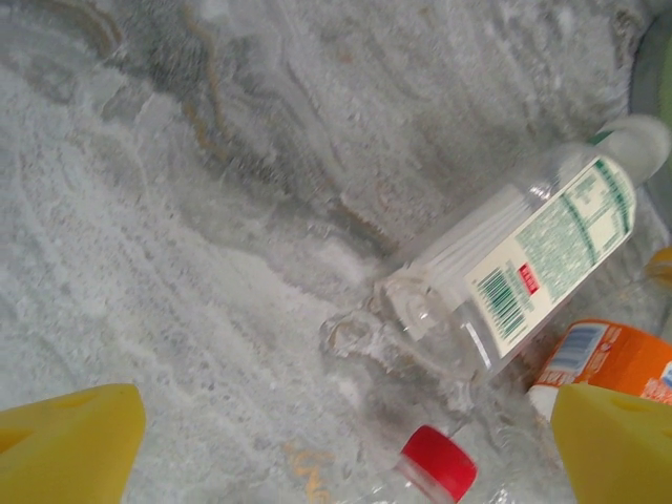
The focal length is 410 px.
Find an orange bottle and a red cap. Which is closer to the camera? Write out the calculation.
Orange bottle: at (609, 352), depth ≈ 21.2 cm
Red cap: at (436, 462), depth ≈ 17.5 cm
Compare the depths: 17.5 < 21.2
Answer: red cap
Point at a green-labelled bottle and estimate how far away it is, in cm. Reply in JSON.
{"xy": [525, 264], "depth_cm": 16.7}
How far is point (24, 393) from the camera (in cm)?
15.3
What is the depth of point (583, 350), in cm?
22.1
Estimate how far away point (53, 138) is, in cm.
16.1
